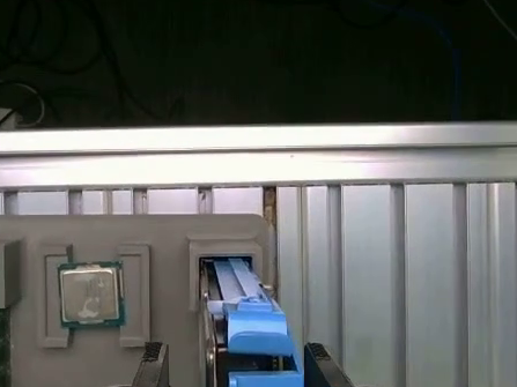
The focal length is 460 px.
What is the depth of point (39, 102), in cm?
110.8
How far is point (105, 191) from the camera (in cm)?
28.2
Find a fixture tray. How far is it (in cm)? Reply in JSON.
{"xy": [155, 248], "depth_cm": 27.4}
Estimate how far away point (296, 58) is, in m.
1.11
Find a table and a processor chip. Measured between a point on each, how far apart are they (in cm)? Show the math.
Table: at (420, 283), depth ≈ 28.6 cm
Processor chip: at (90, 297), depth ≈ 26.1 cm
Gap in the image plane ≈ 20.0 cm
Depth gap = 28.6 − 26.1 = 2.5 cm
Distance = √(gap in the image plane² + depth gap²) = √(20.0² + 2.5²) = 20.2 cm
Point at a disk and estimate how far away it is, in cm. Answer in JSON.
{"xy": [257, 334], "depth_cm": 13.2}
